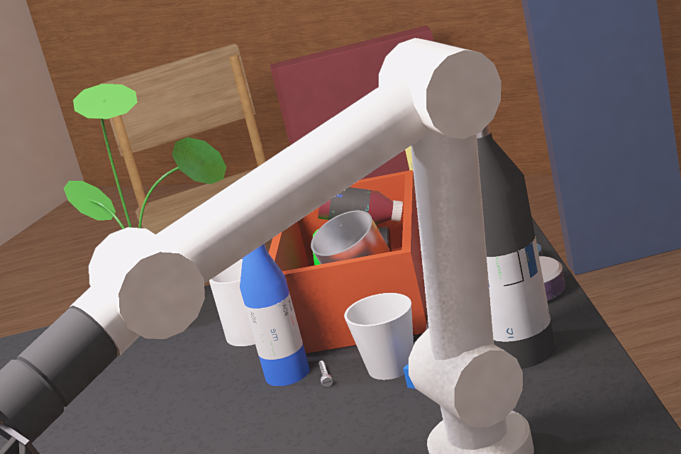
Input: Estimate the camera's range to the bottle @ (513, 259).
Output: Around 1.56 m.
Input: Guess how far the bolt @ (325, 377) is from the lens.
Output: Around 1.68 m.
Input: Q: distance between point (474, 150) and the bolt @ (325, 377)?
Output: Around 0.48 m.
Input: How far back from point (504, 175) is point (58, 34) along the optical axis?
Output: Around 3.90 m.
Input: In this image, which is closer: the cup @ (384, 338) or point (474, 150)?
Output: Point (474, 150).
